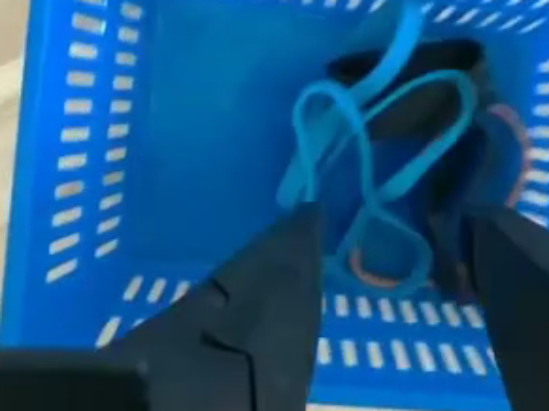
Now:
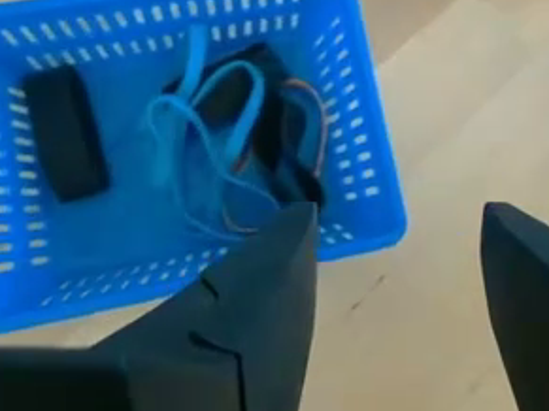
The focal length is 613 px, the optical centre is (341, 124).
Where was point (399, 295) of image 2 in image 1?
hidden
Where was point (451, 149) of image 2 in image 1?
out of view
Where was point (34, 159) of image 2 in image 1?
[132, 106]
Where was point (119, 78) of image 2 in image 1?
[270, 26]
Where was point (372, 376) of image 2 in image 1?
out of view
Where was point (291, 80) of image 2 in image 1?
[496, 104]
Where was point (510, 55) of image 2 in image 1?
out of view
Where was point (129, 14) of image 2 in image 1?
out of view
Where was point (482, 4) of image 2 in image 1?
out of view
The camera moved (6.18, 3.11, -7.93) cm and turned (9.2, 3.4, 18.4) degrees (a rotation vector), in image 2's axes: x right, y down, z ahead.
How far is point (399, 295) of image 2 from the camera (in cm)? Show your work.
Same point in image 1: hidden, so can't triangulate
Depth: about 27.8 cm
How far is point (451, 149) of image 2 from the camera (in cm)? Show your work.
Same point in image 1: out of view, so can't triangulate
Depth: about 29.2 cm
